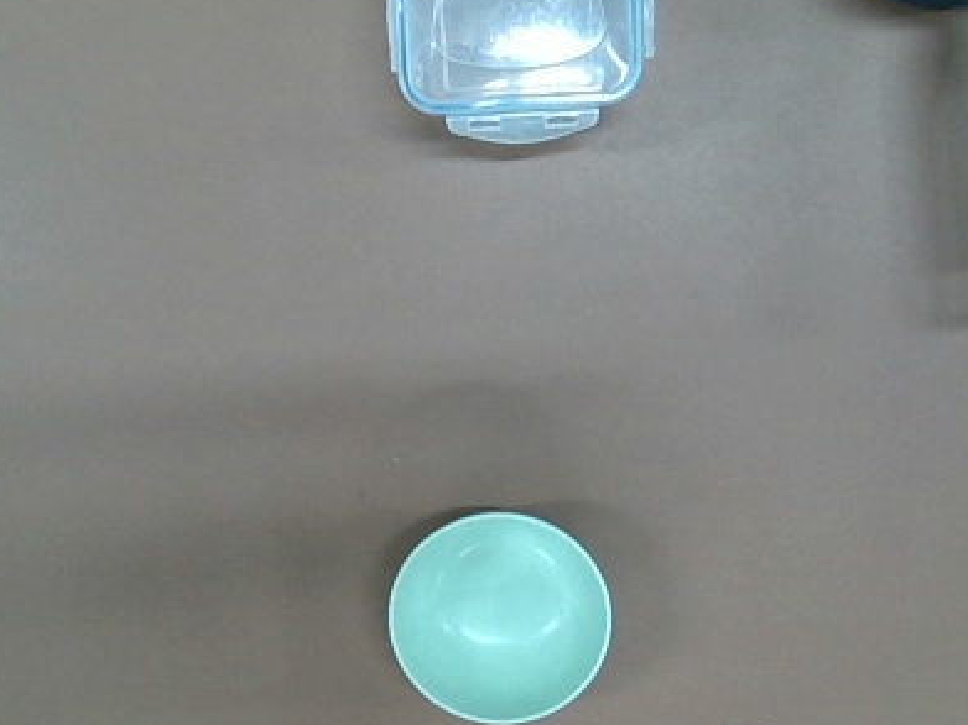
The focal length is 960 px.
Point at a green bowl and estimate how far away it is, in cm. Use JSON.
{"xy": [496, 597], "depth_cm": 62.1}
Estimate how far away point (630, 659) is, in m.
0.632
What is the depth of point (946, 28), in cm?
55.8
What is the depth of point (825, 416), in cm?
59.9
